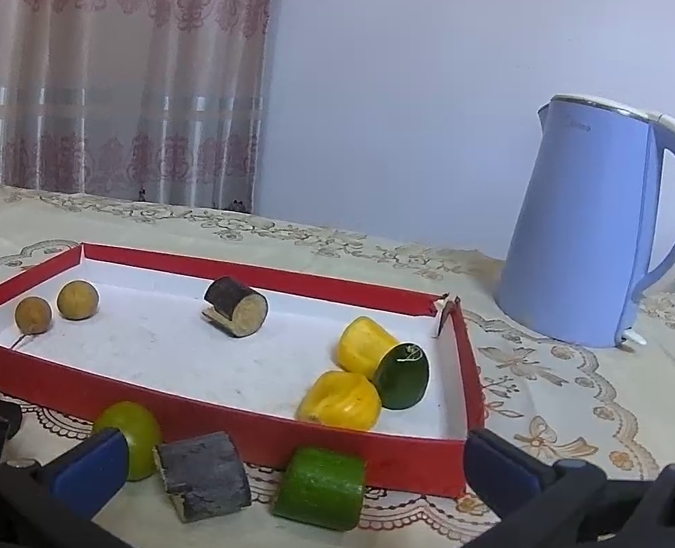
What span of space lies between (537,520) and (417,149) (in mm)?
1248

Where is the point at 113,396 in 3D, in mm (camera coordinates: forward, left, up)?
(226, 108, -59)

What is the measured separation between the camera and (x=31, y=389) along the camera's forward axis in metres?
0.23

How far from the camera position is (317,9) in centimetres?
127.0

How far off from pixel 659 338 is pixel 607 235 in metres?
0.17

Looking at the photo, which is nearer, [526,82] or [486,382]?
[486,382]

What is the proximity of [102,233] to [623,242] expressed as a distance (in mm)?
560

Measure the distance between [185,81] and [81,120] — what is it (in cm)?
34.2

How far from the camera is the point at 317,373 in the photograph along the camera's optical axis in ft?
1.07

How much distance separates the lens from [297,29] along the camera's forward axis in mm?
1310

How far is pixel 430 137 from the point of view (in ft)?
4.04

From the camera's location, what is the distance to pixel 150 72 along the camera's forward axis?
1.14 meters

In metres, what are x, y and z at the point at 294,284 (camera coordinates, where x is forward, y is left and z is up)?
(0.403, 0.034, -0.008)

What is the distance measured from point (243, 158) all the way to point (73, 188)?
1.790 ft

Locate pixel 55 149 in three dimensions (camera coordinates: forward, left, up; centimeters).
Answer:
(101.5, 63.7, 29.6)

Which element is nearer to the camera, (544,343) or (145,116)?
(544,343)

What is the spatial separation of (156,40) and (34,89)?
333 millimetres

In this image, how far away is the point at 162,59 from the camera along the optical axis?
3.793ft

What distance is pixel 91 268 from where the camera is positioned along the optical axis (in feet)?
1.34

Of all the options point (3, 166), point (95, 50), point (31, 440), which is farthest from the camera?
point (95, 50)

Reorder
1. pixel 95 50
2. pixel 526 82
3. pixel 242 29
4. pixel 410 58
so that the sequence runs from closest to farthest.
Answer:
1. pixel 95 50
2. pixel 526 82
3. pixel 410 58
4. pixel 242 29

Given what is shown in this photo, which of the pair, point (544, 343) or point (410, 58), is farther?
point (410, 58)

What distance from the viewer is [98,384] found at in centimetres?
22.4
